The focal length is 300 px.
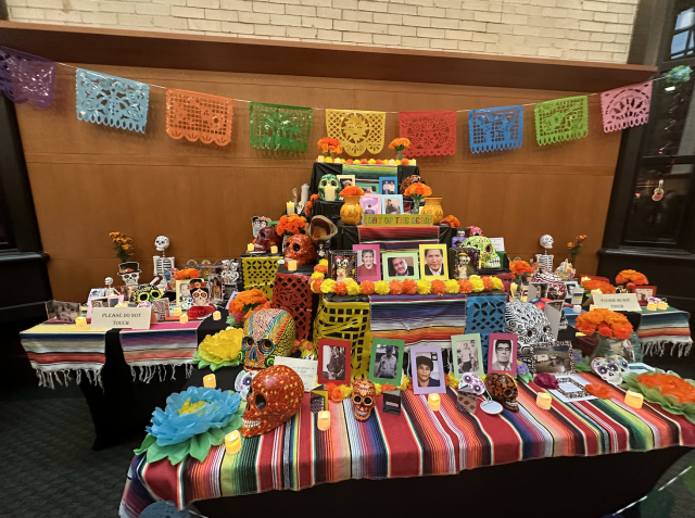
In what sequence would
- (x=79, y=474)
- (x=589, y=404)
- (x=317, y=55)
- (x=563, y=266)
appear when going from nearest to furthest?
(x=589, y=404), (x=79, y=474), (x=317, y=55), (x=563, y=266)

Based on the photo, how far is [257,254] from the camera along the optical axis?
2.85 m

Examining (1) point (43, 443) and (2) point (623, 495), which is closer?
(2) point (623, 495)

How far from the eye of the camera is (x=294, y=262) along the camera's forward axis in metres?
2.36

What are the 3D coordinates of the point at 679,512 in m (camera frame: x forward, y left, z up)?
(1.93, -2.15, -1.64)

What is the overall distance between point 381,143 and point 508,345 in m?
2.49

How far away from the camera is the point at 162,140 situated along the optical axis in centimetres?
328

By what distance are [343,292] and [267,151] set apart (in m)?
2.30

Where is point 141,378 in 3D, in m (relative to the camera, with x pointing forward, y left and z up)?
(2.37, 1.64, -0.95)

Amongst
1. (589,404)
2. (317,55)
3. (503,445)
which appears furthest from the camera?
(317,55)

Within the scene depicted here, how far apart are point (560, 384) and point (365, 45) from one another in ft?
12.0

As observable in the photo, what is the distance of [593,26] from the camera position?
3.57m

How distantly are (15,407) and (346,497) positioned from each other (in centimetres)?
350

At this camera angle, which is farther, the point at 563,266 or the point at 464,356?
the point at 563,266

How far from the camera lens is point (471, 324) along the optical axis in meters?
1.99

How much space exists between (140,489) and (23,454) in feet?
6.69

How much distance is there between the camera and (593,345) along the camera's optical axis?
2076mm

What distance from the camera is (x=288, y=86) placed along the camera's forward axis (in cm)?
333

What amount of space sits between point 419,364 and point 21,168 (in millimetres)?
4290

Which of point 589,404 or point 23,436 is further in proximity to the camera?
point 23,436

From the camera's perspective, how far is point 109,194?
10.9ft

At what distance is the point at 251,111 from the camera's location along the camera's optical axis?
320cm

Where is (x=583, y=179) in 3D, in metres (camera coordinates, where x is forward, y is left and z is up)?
(3.84, -3.04, 1.02)
